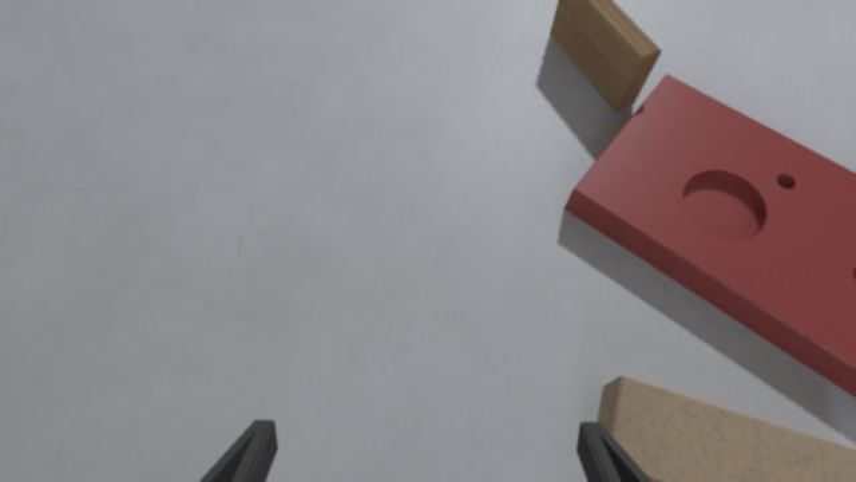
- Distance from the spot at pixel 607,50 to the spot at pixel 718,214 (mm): 79
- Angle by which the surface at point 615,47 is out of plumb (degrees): 0
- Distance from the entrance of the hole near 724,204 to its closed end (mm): 5
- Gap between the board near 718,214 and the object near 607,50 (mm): 4
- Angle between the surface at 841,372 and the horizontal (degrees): 90
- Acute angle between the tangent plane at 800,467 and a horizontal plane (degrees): 0
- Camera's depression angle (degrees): 64
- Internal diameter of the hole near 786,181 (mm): 7
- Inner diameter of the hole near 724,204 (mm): 30
